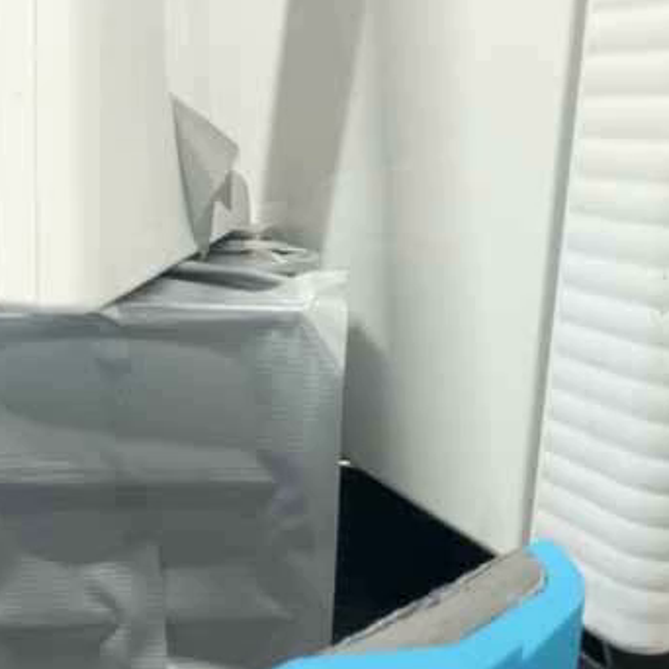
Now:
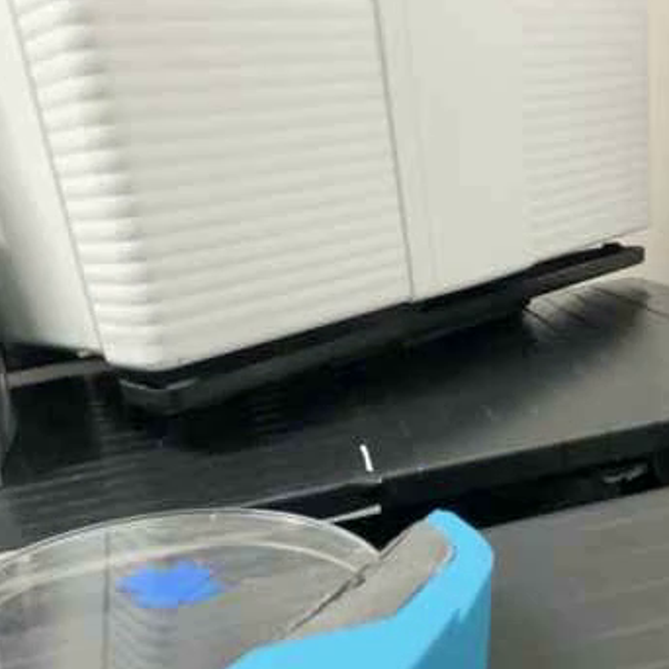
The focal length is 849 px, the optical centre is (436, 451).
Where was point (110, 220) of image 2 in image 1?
[647, 419]
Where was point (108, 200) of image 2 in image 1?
[658, 391]
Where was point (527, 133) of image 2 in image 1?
out of view
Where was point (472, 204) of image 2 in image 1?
out of view
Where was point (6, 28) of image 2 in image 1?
[550, 65]
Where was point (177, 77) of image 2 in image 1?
out of view
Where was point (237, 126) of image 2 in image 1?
out of view
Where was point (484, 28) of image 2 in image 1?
out of view
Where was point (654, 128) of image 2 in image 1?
out of view
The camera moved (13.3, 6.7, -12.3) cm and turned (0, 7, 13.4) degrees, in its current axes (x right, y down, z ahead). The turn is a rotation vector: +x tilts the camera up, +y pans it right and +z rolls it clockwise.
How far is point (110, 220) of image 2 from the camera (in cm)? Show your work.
Match in image 1: (647, 419)
Lens distortion: small
Without the rotation = (647, 419) rotated by (0, -7, -13.4) degrees = (528, 385)
Disparity in x = 528 - 110 = 418 px
Pixels from centre = 528 - 436 = 92 px
Depth = (focal length × move right - pixels from centre × move ahead) / disparity = (849 × 13.3 - 92 × (-12.3)) / 418 = (11291.7 - (-1131.6)) / 418 = 12423.3 / 418 = 29.7 cm
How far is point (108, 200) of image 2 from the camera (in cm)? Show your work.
Match in image 1: (658, 391)
Lens distortion: small
Without the rotation = (658, 391) rotated by (0, -7, -13.4) degrees = (532, 356)
Disparity in x = 532 - 108 = 424 px
Pixels from centre = 532 - 436 = 96 px
Depth = (focal length × move right - pixels from centre × move ahead) / disparity = (849 × 13.3 - 96 × (-12.3)) / 424 = (11291.7 - (-1180.8)) / 424 = 12472.5 / 424 = 29.4 cm
